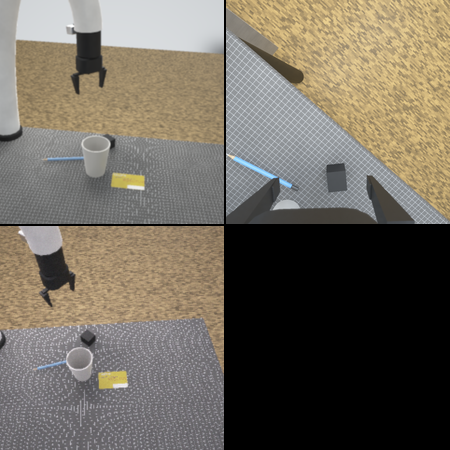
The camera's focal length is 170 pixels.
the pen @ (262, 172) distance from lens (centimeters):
32
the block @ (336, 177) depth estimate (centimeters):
30
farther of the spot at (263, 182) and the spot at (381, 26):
spot at (381, 26)
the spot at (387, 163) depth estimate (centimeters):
127
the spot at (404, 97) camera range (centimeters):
121
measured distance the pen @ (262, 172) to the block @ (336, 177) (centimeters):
14
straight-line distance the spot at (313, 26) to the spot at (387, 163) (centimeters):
107
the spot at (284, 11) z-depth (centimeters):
110
